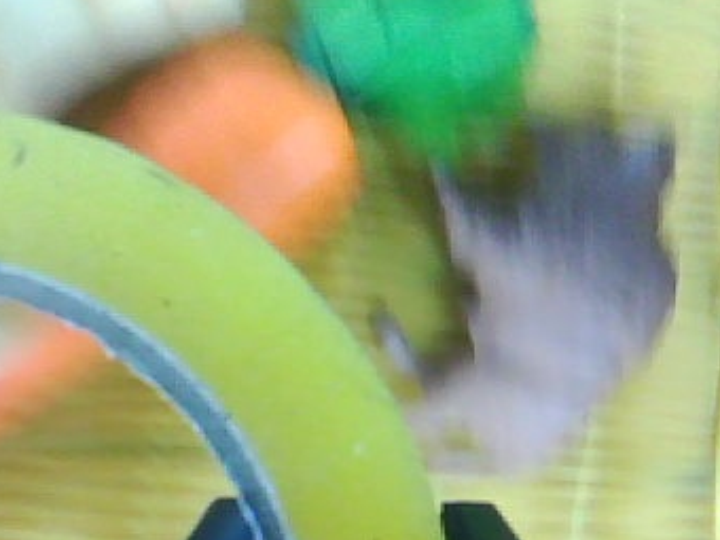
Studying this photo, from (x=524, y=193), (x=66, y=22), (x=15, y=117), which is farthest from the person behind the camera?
(x=524, y=193)

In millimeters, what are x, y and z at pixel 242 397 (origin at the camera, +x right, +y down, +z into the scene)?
(-10, 11, 89)

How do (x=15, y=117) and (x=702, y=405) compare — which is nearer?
(x=15, y=117)

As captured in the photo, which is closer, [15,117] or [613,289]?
[15,117]

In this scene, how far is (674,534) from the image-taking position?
252mm

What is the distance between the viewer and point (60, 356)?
8.76 inches

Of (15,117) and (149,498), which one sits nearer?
(15,117)

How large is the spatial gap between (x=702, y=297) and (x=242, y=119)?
0.413 feet

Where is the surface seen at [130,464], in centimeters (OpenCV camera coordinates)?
(-5.4, 4.6, 24.3)

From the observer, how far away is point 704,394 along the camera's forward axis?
10.27 inches

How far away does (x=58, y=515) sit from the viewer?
23.9cm

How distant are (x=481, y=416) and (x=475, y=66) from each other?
0.080 m

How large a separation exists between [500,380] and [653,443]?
4.7 cm

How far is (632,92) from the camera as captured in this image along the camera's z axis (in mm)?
274

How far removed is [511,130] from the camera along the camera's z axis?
10.48 inches

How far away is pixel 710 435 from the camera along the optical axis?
25.9cm

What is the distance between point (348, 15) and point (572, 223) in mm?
69

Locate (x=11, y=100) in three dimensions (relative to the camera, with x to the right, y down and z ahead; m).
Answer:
(-0.072, -0.035, 0.218)

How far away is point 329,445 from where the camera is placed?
9.0 centimetres

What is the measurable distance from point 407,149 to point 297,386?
17.6 cm

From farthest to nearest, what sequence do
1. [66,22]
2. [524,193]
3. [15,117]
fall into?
1. [524,193]
2. [66,22]
3. [15,117]

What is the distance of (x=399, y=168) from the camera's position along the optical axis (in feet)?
0.864
